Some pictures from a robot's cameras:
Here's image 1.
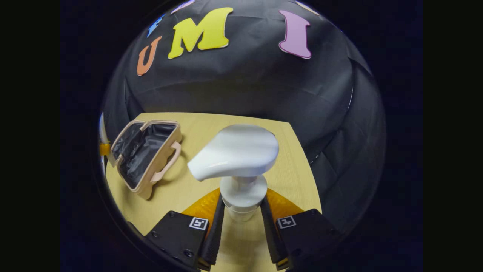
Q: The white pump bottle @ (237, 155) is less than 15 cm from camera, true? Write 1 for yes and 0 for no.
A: 1
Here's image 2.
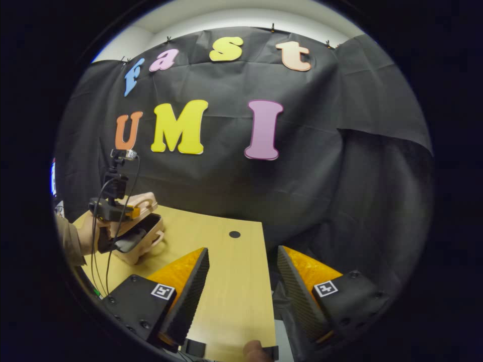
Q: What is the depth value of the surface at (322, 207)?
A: 80.8 cm
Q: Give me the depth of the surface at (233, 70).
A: 65.1 cm
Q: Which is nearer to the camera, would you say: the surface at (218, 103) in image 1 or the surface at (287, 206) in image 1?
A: the surface at (287, 206) in image 1
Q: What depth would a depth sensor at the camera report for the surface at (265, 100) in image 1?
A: 52.3 cm
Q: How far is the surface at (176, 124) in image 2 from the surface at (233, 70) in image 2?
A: 46.4 cm
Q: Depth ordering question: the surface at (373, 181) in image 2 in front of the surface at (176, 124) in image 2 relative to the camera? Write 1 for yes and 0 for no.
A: 1
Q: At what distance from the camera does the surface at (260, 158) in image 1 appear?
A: 6.4 cm
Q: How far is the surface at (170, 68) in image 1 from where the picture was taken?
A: 42.6 cm
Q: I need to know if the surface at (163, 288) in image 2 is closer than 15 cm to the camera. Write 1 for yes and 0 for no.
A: 1
